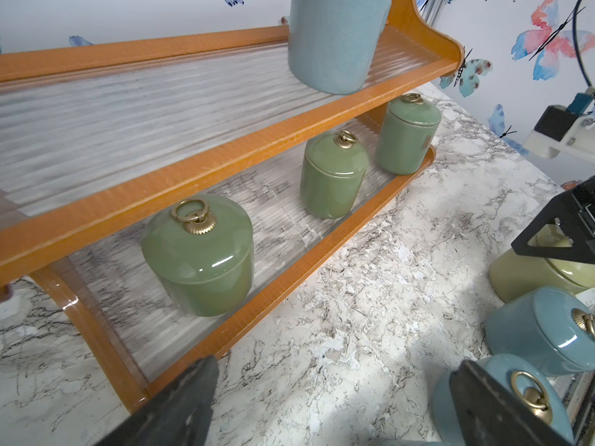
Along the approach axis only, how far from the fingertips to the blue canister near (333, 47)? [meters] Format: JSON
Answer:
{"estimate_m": 0.172}
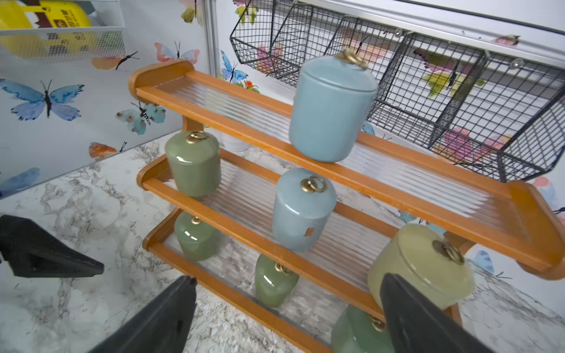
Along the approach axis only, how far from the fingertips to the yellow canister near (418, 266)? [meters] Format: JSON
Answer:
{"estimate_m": 0.080}
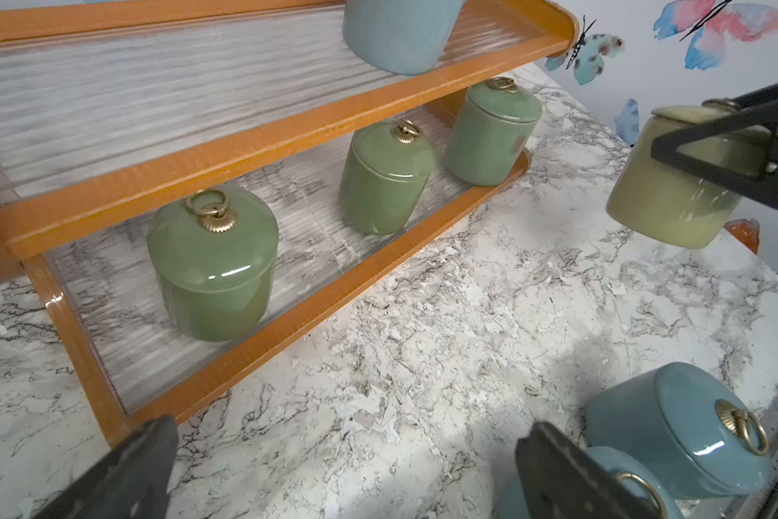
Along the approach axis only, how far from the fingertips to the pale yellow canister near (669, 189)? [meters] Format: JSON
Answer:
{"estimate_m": 0.198}
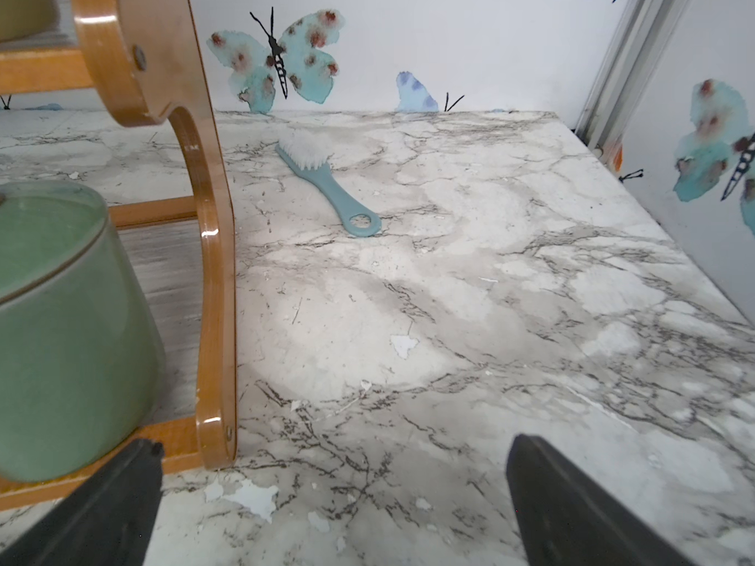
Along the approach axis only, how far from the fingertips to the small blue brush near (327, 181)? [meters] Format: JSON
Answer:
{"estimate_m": 0.272}
